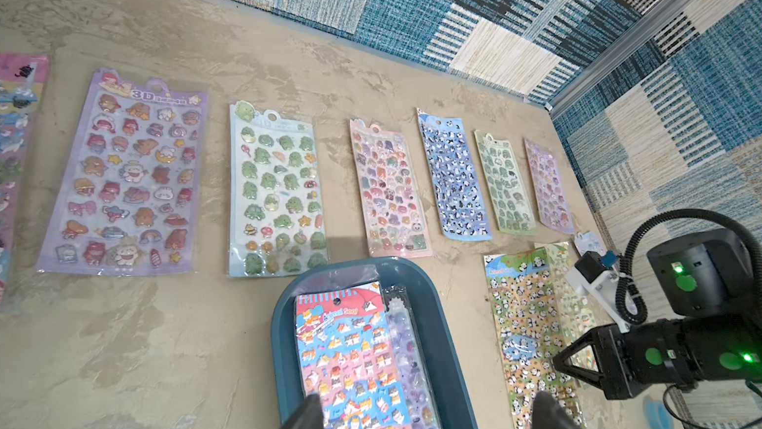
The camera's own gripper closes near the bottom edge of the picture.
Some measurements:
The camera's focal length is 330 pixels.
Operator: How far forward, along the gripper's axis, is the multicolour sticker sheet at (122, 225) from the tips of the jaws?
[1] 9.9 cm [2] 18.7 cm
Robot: [2] 18.7 cm
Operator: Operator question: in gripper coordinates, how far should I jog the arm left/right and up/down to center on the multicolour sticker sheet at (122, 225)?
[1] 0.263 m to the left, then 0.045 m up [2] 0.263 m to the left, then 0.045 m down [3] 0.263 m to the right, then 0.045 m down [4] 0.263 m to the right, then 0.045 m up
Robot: [2] 0.263 m to the left, then 0.045 m down
